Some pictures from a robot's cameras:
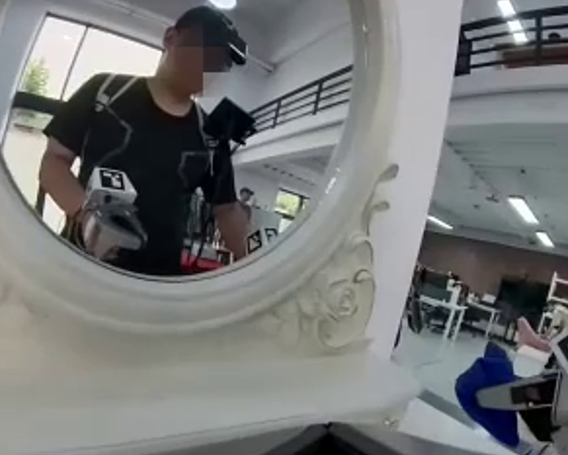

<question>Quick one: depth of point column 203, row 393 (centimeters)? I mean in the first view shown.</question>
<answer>27.9 centimeters</answer>
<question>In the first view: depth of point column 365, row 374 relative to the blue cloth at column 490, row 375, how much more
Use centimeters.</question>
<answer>11.8 centimeters</answer>
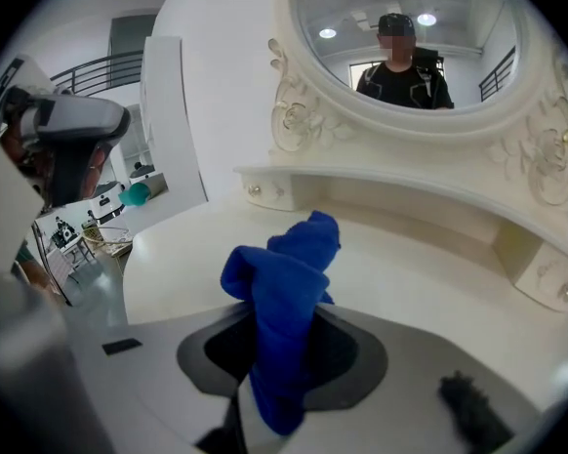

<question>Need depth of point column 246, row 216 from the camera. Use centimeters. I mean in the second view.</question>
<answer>30.8 centimeters</answer>
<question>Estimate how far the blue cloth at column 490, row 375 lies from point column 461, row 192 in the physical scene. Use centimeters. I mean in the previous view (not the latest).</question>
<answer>442.4 centimeters</answer>
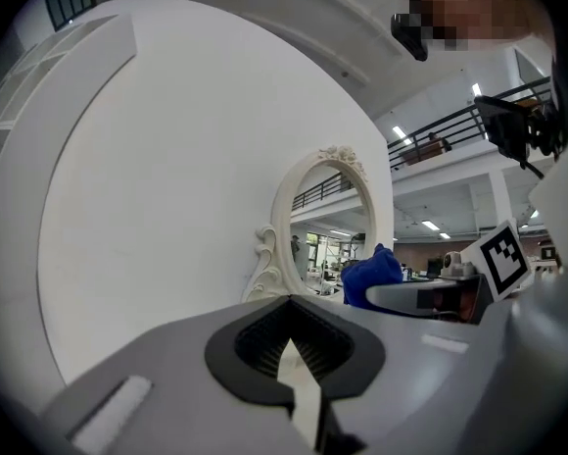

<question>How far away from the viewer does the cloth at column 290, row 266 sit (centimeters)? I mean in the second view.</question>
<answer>7.9 centimeters</answer>
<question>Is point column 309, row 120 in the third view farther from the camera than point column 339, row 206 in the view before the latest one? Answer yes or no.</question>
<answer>yes</answer>
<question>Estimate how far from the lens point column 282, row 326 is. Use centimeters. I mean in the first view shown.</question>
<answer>37.9 centimeters</answer>
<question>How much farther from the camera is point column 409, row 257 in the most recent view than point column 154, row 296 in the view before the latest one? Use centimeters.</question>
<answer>401.0 centimeters</answer>
